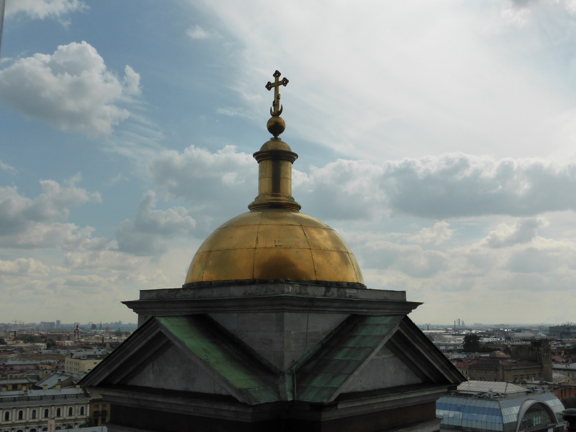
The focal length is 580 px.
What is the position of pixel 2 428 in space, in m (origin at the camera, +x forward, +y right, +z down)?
(74.94, -36.73, 27.32)

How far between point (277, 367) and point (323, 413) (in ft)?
4.52

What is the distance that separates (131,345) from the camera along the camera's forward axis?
12398 millimetres

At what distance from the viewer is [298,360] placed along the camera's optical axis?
11.8 meters

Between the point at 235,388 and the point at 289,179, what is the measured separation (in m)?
6.64

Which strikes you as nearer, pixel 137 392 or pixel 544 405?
pixel 137 392

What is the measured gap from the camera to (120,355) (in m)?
12.6

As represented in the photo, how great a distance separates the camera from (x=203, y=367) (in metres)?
11.0

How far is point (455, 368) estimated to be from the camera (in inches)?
552

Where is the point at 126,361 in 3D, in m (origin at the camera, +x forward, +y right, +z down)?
(12.62, -3.49, 3.16)

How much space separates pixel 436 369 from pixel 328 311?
10.7 feet

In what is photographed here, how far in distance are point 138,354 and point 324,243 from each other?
485 cm

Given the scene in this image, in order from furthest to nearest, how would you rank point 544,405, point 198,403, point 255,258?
point 544,405 > point 255,258 > point 198,403

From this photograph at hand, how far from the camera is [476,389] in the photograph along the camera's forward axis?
245 feet

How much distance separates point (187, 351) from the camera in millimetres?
11297

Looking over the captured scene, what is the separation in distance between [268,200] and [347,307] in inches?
148

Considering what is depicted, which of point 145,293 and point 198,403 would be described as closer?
point 198,403

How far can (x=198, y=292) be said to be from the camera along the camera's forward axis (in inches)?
508

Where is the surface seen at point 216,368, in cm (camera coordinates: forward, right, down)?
(1086, -134, 285)

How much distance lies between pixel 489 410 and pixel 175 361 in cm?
5887

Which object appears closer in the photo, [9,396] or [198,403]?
[198,403]

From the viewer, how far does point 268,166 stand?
15.5 metres

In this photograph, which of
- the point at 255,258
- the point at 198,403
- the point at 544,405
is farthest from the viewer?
the point at 544,405
